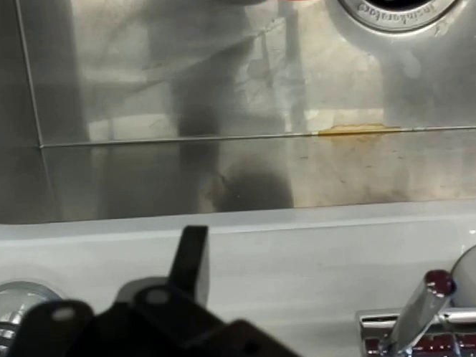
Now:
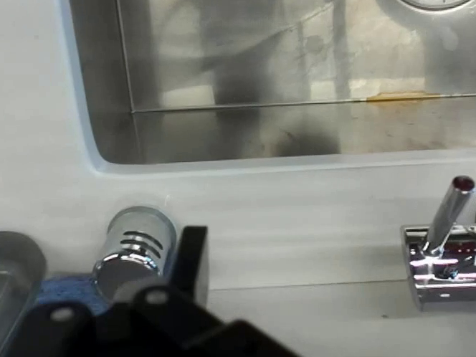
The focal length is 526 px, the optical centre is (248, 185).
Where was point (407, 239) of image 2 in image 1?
[363, 332]
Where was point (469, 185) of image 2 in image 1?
[446, 285]
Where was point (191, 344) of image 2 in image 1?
on the gripper
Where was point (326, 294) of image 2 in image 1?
out of view
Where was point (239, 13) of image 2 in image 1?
[168, 32]
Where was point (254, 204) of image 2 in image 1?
hidden
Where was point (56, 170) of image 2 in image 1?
out of view
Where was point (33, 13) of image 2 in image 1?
out of view
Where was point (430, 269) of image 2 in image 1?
out of view
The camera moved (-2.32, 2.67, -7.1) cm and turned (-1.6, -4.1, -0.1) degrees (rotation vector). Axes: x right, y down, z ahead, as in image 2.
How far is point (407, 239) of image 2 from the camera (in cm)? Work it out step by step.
Same point in image 1: (363, 332)
Lens distortion: small
Corrected for the turn = (363, 332) rotated by (1.6, 4.1, 0.1) degrees = (402, 319)
Shift in y = 319 − 239 = 80 px
Pixels from centre = 319 − 185 = 134 px
Depth = (focal length × move down − pixels from centre × move ahead) / shift = (526 × 2.67 − 134 × (-7.1)) / 80 = (1404.42 − (-951.4)) / 80 = 2355.82 / 80 = 29.4 cm
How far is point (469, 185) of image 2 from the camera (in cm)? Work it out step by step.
Same point in image 1: (446, 285)
Lens distortion: small
Corrected for the turn = (446, 285) rotated by (1.6, 4.1, 0.1) degrees = (489, 273)
Shift in y = 273 − 185 = 88 px
Pixels from centre = 273 − 185 = 88 px
Depth = (focal length × move down − pixels from centre × move ahead) / shift = (526 × 2.67 − 88 × (-7.1)) / 88 = (1404.42 − (-624.8)) / 88 = 2029.22 / 88 = 23.1 cm
